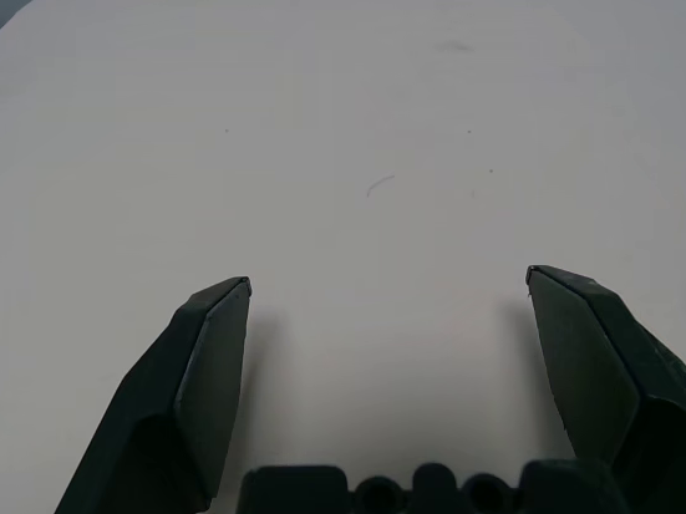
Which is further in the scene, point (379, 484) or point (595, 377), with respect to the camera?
point (595, 377)

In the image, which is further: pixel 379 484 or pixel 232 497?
pixel 232 497

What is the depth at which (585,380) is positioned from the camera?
94 mm

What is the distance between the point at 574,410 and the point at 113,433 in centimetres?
8.6

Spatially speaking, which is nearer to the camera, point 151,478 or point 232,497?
point 151,478

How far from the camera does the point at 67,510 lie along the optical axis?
0.07 meters

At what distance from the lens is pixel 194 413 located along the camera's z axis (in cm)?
8.8

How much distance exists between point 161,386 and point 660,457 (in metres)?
0.09

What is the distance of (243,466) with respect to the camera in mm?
120

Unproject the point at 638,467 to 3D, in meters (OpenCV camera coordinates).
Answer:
(0.050, 0.036, 0.080)

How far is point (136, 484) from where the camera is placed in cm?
7.6

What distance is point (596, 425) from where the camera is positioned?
0.09 metres

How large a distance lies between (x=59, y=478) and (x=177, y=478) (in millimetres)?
55

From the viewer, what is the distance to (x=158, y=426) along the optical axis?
3.16 inches

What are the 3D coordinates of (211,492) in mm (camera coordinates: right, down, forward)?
(-25, 44, 91)

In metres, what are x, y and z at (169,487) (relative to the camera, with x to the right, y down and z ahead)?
(-0.031, 0.041, 0.086)

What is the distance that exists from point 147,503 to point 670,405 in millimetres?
85

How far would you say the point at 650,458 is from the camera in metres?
0.08

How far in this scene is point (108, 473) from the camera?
70mm

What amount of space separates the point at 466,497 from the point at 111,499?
0.05 metres
